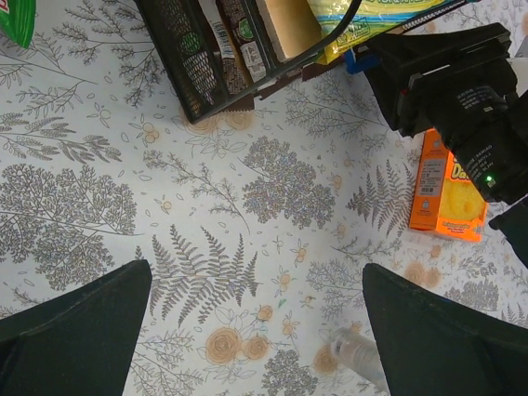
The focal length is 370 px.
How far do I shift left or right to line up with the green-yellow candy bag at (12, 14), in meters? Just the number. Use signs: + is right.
-0.164
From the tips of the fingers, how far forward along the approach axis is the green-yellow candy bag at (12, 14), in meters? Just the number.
0.180
